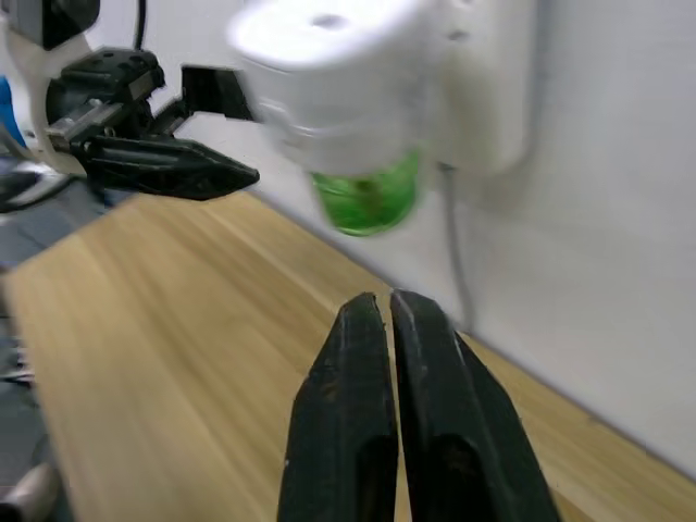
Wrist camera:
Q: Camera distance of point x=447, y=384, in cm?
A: Somewhere near 6.5cm.
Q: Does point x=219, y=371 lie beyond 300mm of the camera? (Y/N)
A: Y
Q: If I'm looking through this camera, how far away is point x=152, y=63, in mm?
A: Estimated at 211mm.
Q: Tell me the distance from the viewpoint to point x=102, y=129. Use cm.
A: Looks like 19.2cm.
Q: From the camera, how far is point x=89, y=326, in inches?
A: Estimated at 18.5in.
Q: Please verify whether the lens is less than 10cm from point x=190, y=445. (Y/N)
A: N
